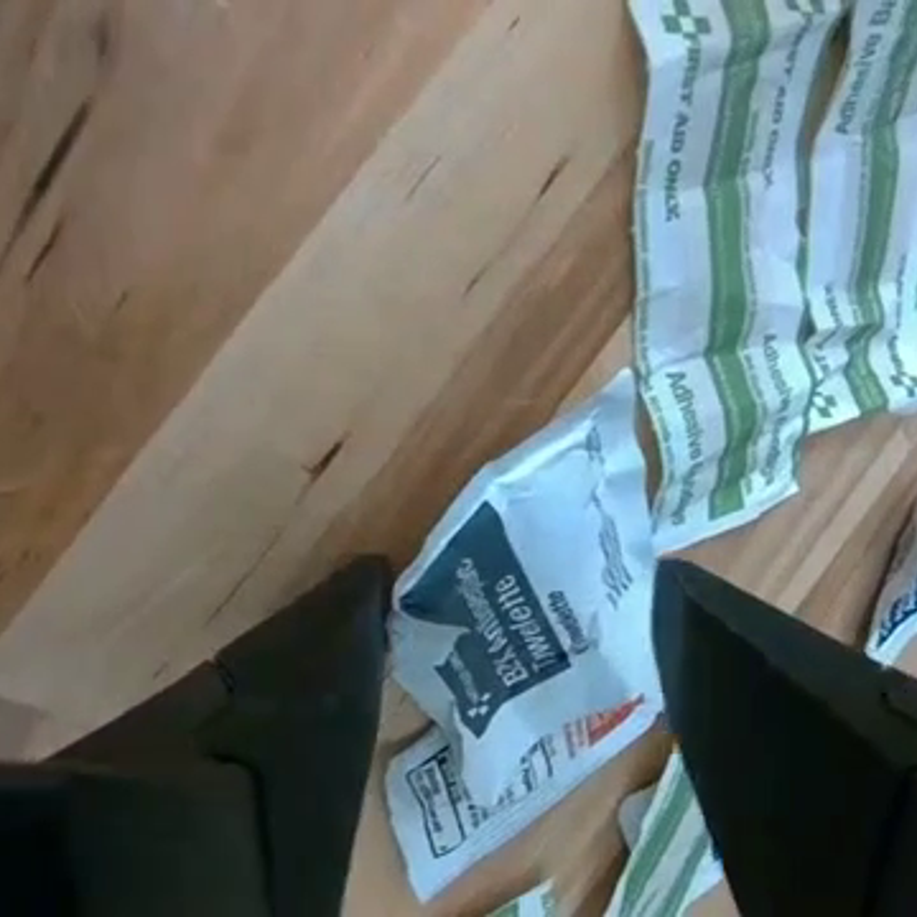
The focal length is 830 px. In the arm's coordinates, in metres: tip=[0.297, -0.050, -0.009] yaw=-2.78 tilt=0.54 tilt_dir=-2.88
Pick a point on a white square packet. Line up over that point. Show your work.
White square packet: at (500, 648)
Spot straight below the gripper: (513, 603)
Gap right in the picture ≈ -0.002 m
Gap up in the picture ≈ -0.007 m
Picture right, in the arm's axes = (cos(yaw), sin(yaw)) = (cos(-2.78), sin(-2.78)) = (-0.935, -0.354)
Picture up, in the arm's axes = (-sin(yaw), cos(yaw)) = (0.354, -0.935)
Move = gap right · picture right + gap up · picture up = -0.002 · (-0.935, -0.354) + (-0.007) · (0.354, -0.935) = (-0.001, 0.007) m
Goal = tip + move = (0.297, -0.050) + (-0.001, 0.007) = (0.296, -0.043) m
Length of the move = √((-0.001)² + 0.007²) = 0.007 m
Lined up before moving (within 0.02 m)? 0.007 < 0.02, so yes
